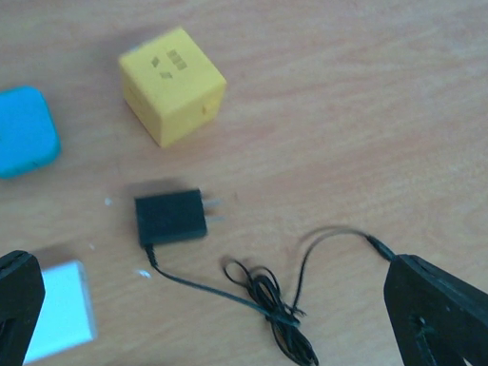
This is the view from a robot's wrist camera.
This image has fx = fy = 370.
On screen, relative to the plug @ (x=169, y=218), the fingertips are lower.
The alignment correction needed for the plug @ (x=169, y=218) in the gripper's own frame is 3.3 centimetres left and 9.1 centimetres down.
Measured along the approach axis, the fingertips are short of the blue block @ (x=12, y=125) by 18.6 centimetres.
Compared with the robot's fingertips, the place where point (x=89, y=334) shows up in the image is lower.
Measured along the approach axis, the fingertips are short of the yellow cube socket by 18.4 centimetres.
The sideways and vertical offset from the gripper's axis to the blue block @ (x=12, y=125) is 15.6 centimetres left and 4.1 centimetres down.
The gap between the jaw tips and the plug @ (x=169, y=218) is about 17.1 centimetres.
